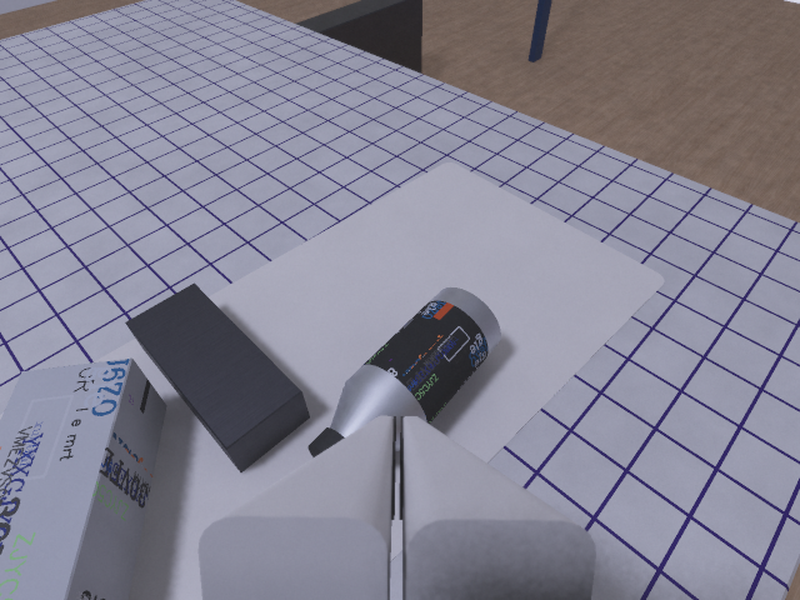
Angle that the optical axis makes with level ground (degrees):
48°
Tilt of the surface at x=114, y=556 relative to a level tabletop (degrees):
90°
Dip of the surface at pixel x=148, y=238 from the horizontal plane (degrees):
0°
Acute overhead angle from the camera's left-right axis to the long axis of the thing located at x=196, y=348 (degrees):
45°
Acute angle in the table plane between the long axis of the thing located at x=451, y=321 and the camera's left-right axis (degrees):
50°
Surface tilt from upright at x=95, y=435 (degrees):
90°
